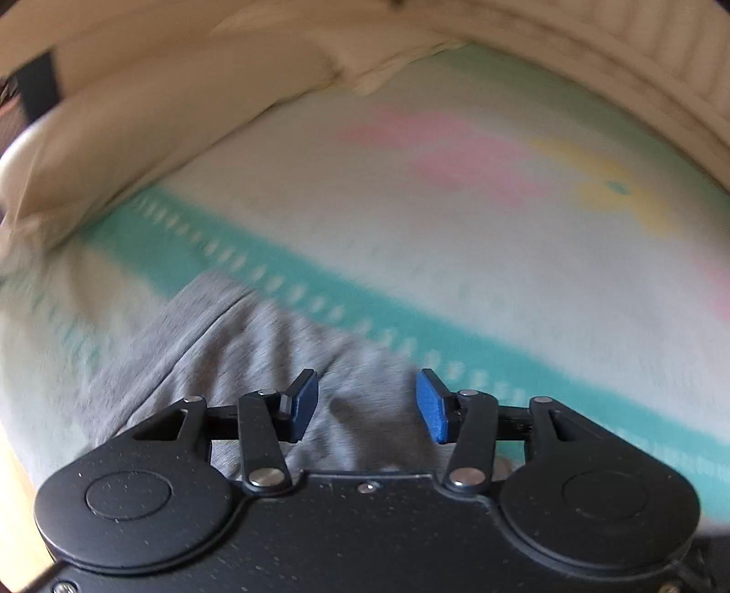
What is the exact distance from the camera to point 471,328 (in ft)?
0.783

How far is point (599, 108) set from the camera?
0.714 m

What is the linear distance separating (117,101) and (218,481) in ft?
1.165

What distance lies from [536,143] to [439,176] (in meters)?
0.244

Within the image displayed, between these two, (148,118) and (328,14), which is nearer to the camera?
(148,118)

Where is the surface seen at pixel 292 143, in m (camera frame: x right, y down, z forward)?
(-0.094, -0.182, 0.353)

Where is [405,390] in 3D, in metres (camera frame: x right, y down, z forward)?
(0.017, 0.048, 0.187)

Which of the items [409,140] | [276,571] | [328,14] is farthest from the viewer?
[328,14]

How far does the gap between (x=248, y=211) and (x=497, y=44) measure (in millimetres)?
994

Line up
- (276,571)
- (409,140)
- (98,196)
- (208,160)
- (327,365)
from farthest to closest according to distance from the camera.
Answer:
1. (409,140)
2. (208,160)
3. (98,196)
4. (327,365)
5. (276,571)

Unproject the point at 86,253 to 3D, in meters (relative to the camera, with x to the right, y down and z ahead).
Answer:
(-0.255, -0.045, 0.221)

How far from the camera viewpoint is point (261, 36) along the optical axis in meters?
0.375

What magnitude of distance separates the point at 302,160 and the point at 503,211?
21.6 centimetres

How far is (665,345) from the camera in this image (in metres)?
0.251

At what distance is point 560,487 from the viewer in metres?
0.053

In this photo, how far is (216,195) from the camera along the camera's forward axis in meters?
0.286

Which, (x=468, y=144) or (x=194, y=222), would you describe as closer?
(x=194, y=222)

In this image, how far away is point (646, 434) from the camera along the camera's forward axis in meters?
0.200

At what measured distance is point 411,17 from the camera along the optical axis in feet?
2.410

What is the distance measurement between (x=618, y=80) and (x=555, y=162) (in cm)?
70.3

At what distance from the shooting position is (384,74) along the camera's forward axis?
0.517m

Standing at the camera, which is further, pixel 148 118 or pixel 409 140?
pixel 409 140

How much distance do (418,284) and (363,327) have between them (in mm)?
58
